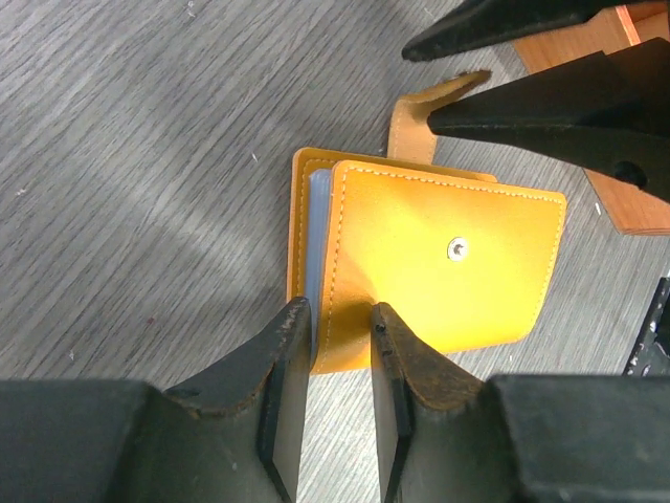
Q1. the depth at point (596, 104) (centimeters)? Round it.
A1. It's roughly 11 cm from the lens.

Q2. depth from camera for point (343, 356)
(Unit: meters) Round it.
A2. It's 0.15 m away.

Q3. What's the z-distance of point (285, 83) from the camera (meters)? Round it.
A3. 0.16 m, roughly.

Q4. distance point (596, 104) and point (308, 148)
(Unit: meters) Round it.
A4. Around 0.09 m.

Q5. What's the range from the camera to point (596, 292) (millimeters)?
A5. The depth is 267 mm.

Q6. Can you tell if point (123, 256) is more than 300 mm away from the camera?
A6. no

